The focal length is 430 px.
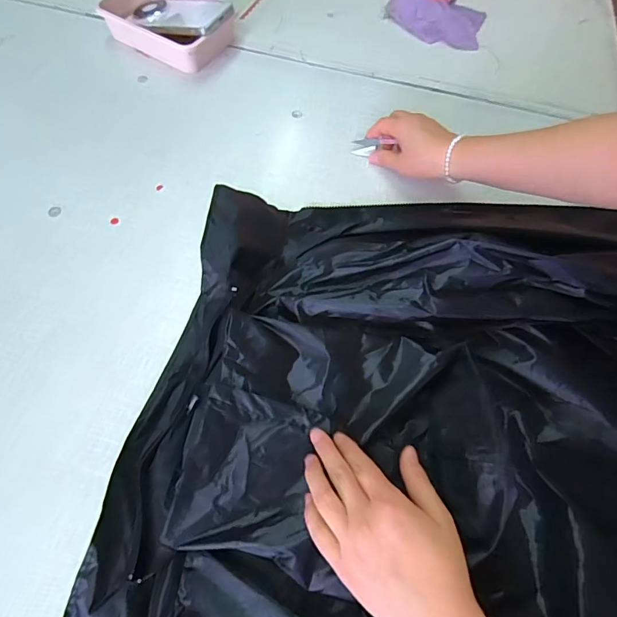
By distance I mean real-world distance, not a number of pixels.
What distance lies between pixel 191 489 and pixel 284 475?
0.074 meters

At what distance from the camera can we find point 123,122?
0.544 meters

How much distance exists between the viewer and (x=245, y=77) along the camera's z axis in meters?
0.590

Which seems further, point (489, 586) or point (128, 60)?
point (128, 60)

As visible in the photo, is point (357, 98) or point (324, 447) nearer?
point (324, 447)

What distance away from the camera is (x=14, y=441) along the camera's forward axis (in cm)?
37.3

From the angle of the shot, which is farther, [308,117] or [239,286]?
[308,117]

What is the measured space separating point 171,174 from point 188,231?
87 mm

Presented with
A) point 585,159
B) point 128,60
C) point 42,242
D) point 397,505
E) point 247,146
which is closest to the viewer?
point 397,505

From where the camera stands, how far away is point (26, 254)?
45.1 centimetres

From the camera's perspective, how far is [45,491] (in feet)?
1.173

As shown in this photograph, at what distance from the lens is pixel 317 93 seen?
59.3 cm

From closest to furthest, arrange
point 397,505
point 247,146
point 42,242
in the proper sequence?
point 397,505, point 42,242, point 247,146

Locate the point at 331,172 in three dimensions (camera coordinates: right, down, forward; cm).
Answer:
(2.8, -17.0, 53.3)

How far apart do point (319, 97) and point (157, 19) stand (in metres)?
0.258

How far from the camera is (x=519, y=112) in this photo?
0.608m

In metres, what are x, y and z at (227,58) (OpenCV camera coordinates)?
(-0.117, -0.363, 0.613)

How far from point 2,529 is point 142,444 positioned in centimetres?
12.3

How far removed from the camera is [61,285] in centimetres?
43.9

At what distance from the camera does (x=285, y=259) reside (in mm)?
467

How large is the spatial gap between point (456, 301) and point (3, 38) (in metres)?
0.719

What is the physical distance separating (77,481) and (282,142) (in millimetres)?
437

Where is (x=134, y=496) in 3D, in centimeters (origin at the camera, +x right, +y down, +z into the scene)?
(-14.0, 15.0, 34.5)
